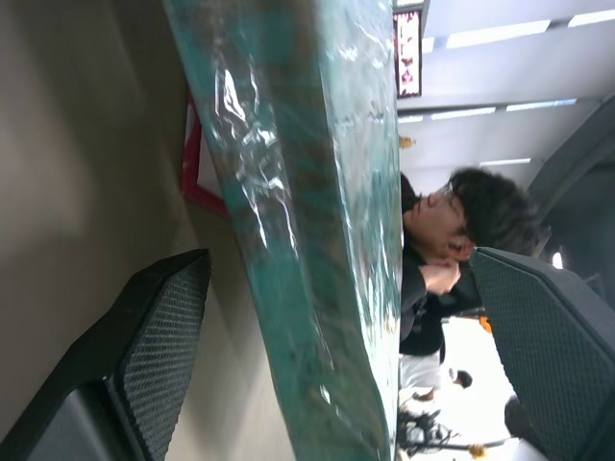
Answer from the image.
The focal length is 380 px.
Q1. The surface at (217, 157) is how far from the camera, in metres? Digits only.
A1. 0.071

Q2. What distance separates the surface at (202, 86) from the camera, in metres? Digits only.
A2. 0.067

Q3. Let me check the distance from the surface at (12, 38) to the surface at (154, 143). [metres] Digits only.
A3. 0.041

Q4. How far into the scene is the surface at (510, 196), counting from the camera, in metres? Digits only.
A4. 0.810

